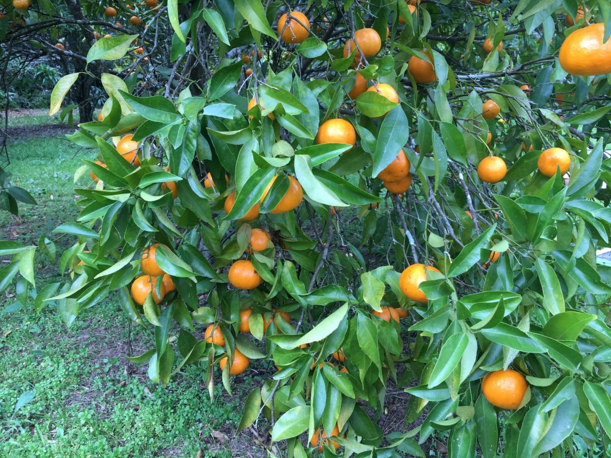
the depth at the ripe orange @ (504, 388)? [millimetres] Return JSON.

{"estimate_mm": 784}

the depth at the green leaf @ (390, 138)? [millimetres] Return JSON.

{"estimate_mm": 812}

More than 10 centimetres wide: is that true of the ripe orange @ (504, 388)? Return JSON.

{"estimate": false}

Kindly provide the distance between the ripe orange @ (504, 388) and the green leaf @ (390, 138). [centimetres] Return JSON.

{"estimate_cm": 38.6}

